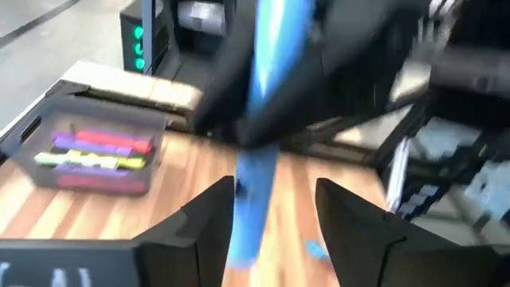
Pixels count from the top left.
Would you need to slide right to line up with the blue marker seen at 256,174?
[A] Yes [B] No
[B]
